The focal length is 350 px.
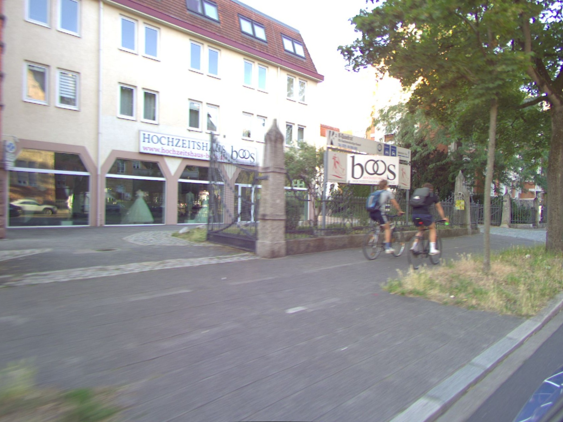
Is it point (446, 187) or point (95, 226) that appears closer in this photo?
point (95, 226)

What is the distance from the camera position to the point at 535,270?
24.0ft

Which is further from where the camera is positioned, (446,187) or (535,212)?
(446,187)

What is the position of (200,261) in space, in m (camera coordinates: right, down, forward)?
(-1.59, 0.96, 6.82)

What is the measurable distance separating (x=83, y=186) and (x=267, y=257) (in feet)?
37.3

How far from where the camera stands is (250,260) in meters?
7.33

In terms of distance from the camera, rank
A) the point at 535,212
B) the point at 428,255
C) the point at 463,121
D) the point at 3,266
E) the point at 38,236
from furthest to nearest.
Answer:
the point at 535,212, the point at 463,121, the point at 38,236, the point at 428,255, the point at 3,266

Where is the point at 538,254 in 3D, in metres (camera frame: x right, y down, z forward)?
(6.52, 1.06, 9.00)

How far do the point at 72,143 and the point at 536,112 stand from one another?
17576 mm

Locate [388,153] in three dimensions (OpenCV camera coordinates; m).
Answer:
(4.23, -2.19, 13.93)

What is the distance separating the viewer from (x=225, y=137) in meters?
19.8

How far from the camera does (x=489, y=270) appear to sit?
260 inches

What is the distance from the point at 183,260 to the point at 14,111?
11668 millimetres

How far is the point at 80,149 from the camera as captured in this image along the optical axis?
1494 centimetres

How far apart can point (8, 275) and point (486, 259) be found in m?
8.68

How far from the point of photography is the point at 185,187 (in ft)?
87.8

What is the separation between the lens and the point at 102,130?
15.5m

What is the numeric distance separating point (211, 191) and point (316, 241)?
11.3 feet

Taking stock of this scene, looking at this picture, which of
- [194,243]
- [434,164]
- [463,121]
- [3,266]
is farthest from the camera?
[434,164]

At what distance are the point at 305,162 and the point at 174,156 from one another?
8.14 meters

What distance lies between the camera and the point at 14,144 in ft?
43.5

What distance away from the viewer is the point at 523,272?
264 inches

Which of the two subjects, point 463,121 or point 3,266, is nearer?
point 3,266
